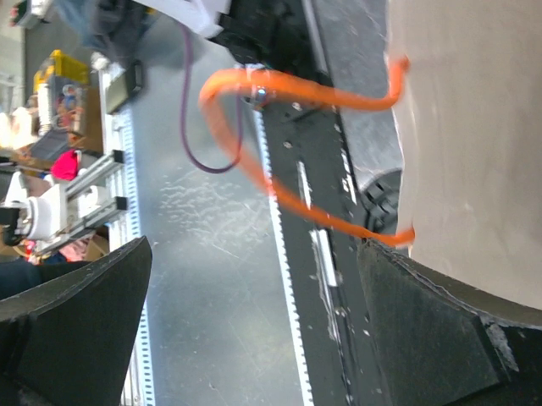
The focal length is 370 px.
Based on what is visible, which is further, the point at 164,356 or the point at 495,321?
the point at 164,356

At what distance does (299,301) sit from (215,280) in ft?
0.528

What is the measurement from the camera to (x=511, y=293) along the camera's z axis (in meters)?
0.309

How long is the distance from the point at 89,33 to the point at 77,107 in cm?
165.3

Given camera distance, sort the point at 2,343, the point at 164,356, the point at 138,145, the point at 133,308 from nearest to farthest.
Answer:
1. the point at 2,343
2. the point at 133,308
3. the point at 164,356
4. the point at 138,145

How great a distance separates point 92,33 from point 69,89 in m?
1.696

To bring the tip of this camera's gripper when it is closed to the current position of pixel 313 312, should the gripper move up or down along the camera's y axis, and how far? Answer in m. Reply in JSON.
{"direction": "down", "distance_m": 0.121}

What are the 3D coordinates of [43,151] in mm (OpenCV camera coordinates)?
(-1524, -343, 2381)

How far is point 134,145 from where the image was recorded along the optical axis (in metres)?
0.774

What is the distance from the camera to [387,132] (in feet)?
1.399

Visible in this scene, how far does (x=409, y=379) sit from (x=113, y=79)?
0.899 metres

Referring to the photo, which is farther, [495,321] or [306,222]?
[306,222]

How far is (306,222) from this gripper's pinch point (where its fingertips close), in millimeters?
336

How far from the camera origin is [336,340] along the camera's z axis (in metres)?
0.440

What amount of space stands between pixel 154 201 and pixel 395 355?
2.139ft

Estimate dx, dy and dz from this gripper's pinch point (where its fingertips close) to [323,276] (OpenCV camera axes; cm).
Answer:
(7.3, 7.4, 30.9)

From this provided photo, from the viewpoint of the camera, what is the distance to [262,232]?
0.527 metres

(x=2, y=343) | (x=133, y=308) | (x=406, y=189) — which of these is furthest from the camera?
(x=406, y=189)

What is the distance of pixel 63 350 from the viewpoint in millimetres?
81

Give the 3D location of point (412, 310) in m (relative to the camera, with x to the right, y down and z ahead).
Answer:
(0.038, 0.029, 0.099)

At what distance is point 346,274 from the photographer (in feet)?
1.447

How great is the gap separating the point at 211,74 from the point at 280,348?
456mm

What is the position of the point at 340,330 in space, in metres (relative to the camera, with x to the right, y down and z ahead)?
(0.082, 0.153, 0.441)

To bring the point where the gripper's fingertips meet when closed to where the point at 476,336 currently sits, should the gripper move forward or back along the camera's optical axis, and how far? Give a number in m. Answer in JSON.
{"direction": "back", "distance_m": 0.078}

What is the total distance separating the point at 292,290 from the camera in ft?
1.593

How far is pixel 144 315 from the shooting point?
69.2 centimetres

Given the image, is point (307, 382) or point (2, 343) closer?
point (2, 343)
